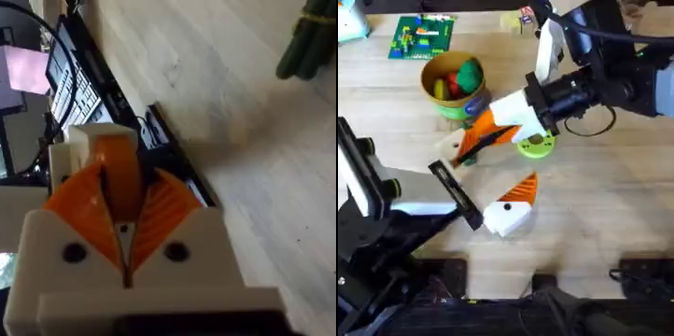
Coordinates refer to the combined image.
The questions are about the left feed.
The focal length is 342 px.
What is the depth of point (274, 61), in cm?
29.7
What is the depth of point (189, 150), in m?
0.456
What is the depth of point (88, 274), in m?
0.123
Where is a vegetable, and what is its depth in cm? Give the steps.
Position in the image: (315, 42)
Opposite edges: (294, 29), (335, 47)
Span in pixels = √((335 - 294)² + (47 - 29)²) = 45 px
Real span ≈ 3.3 cm
Distance = focal length × real span / span in pixels = 342 × 3.3 / 45 = 25.1 cm
